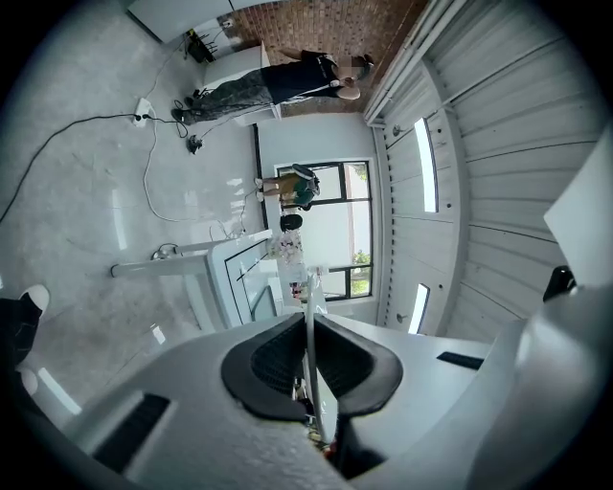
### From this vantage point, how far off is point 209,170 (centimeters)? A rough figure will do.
approximately 135 centimeters

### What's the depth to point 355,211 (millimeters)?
approximately 3377 millimeters

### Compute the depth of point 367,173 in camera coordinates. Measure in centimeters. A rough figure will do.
approximately 318 centimeters

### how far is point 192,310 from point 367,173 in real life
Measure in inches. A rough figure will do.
approximately 157 inches

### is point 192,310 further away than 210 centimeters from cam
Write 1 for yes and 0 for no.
0

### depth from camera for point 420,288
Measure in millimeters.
approximately 1725 millimeters

